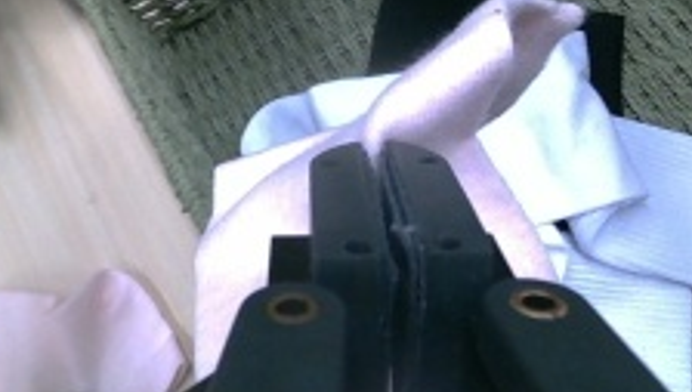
Q1. What's the camera's distance to the spot at pixel column 415, row 266?
A: 0.083 m
B: 0.038 m
A1. A: 0.083 m

Q2. I want to know how far the spot at pixel column 597, row 162 is from the spot at pixel column 687, row 174.
A: 0.099 m
B: 0.012 m
C: 0.049 m
D: 0.024 m
A2. C: 0.049 m

Q3. Which sits closer to the camera, the spot at pixel column 239, row 41 or the spot at pixel column 597, row 162, in this frame?
A: the spot at pixel column 597, row 162
B: the spot at pixel column 239, row 41
A3. A: the spot at pixel column 597, row 162

